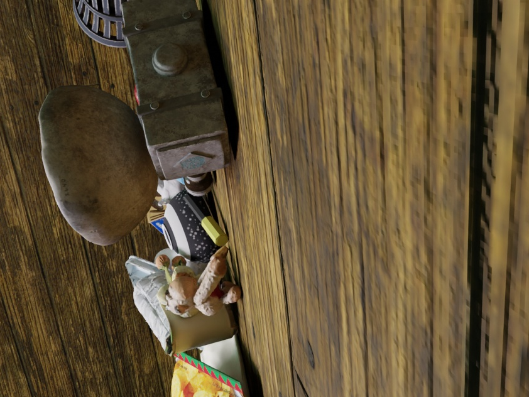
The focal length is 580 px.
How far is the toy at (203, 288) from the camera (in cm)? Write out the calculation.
Opposite edges: (163, 301), (241, 290)
Real span across the line of sight ≈ 10.1 cm
Span in the image = √((241 − 163)² + (301 − 290)²) = 79 px
Distance from the camera = focal length × real span ÷ span in the image = 580 × 10.1 ÷ 79 = 74.2 cm
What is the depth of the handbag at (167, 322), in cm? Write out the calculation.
Opposite edges: (134, 256), (187, 351)
Real span across the line of sight ≈ 16.4 cm
Span in the image = √((187 − 134)² + (351 − 256)²) = 109 px
Distance from the camera = focal length × real span ÷ span in the image = 580 × 16.4 ÷ 109 = 87.3 cm
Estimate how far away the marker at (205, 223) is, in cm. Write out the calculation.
Opposite edges: (184, 194), (225, 245)
Real span across the line of sight ≈ 9.0 cm
Span in the image = √((225 − 184)² + (245 − 194)²) = 65 px
Distance from the camera = focal length × real span ÷ span in the image = 580 × 9.0 ÷ 65 = 80.3 cm
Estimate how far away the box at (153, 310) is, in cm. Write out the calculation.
Opposite edges: (142, 258), (165, 353)
Real span across the line of sight ≈ 17.7 cm
Span in the image = √((165 − 142)² + (353 − 258)²) = 98 px
Distance from the camera = focal length × real span ÷ span in the image = 580 × 17.7 ÷ 98 = 104.8 cm
